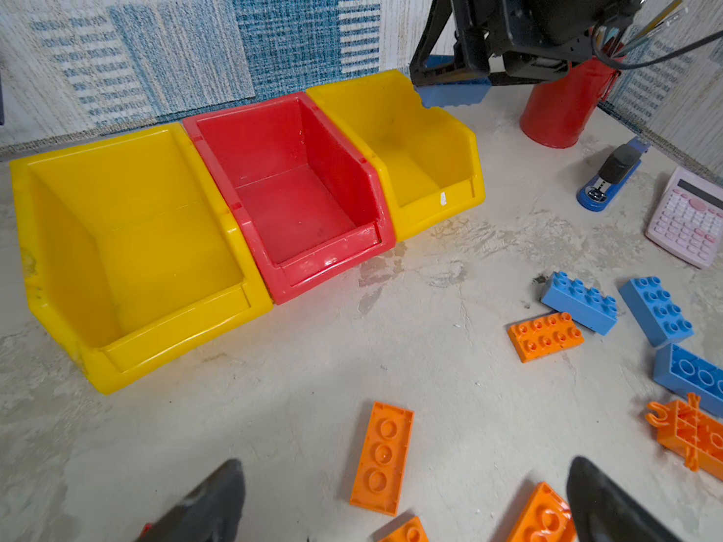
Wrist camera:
Suppose the picture were reflected as in a mirror. Where would the gripper sit relative to the blue stapler, left or right?
right
Where would you grab the orange brick at column 546, row 336, its left or right side, to pull it in toward the middle of the image?
left
Scanning the photo bottom row first and moving up, which gets encountered later, the blue stapler or the orange brick at column 546, row 336?
the blue stapler
